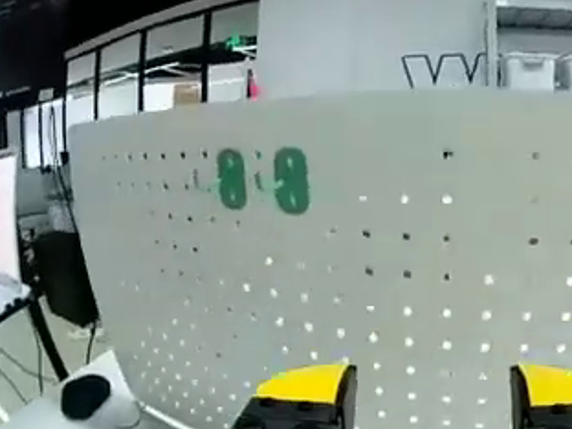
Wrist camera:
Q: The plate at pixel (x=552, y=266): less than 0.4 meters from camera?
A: yep
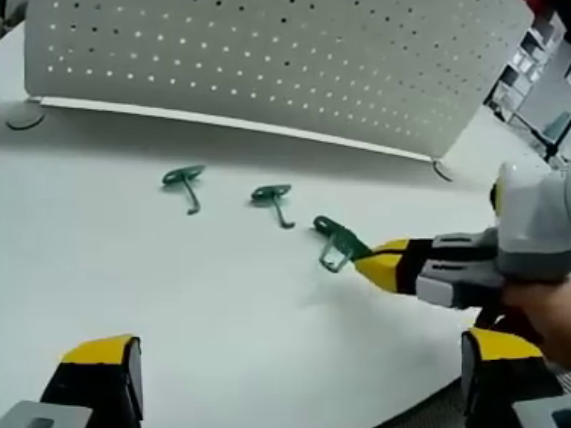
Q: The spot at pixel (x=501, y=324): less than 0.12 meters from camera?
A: nope
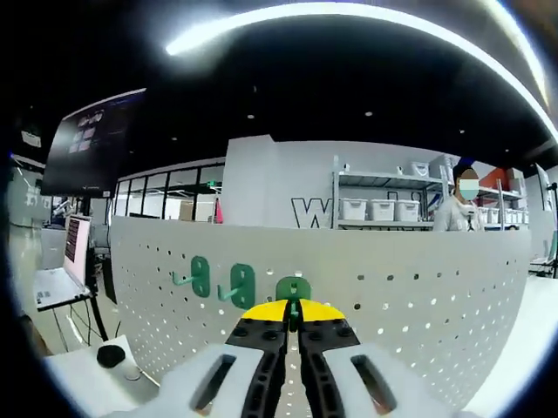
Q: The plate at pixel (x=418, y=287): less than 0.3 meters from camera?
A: yep
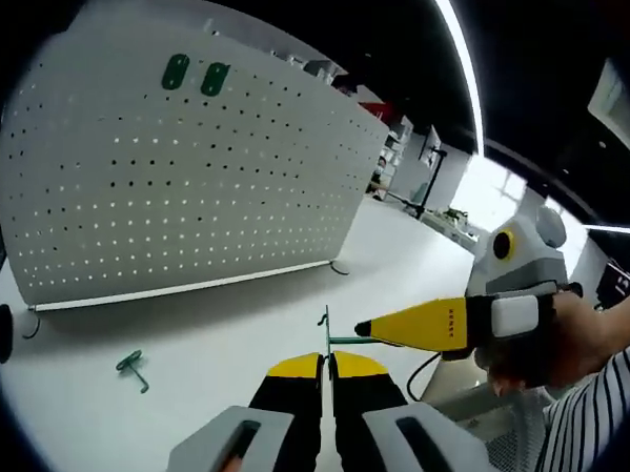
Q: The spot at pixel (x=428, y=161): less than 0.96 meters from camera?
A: nope
